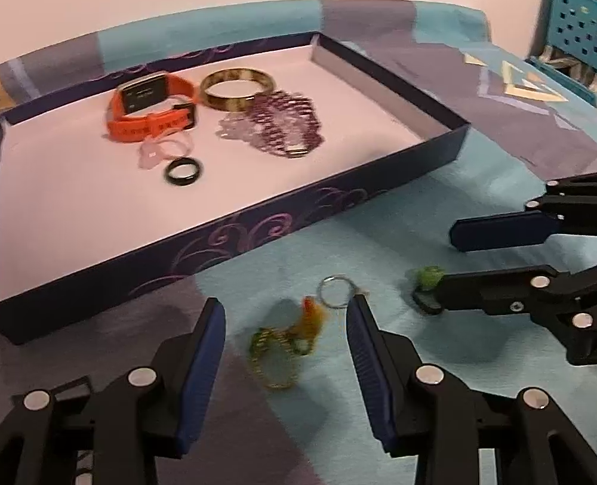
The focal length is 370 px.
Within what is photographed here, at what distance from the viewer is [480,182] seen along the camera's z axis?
0.758 ft

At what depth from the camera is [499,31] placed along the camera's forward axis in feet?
1.943

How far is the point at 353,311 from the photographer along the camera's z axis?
0.117 metres

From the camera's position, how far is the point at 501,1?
1.749ft

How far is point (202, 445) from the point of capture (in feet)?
0.389

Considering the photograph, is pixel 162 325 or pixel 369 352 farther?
pixel 162 325

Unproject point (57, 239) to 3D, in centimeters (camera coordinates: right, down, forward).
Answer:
(-13.0, 0.1, 16.8)

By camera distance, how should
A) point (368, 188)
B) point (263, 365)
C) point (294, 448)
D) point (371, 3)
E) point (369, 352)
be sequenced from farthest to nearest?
1. point (371, 3)
2. point (368, 188)
3. point (263, 365)
4. point (294, 448)
5. point (369, 352)

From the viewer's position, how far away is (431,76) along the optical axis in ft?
1.105

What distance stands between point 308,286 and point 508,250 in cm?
12.2

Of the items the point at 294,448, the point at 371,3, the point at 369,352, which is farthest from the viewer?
the point at 371,3

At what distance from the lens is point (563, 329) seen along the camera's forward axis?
0.336 ft

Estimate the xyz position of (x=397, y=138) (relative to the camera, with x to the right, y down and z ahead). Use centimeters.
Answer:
(7.3, -7.5, 25.4)

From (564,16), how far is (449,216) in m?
0.831

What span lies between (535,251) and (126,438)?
8.92 inches

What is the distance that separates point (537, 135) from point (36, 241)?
1.337 ft

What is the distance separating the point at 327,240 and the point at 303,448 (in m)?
0.103

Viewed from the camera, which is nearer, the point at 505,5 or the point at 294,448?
the point at 294,448

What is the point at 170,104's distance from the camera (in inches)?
10.17

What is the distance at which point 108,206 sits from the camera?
0.187 metres

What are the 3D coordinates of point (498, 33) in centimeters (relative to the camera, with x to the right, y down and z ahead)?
(43.1, -42.8, 59.6)

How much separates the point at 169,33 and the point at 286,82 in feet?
0.446

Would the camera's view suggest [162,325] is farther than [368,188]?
No
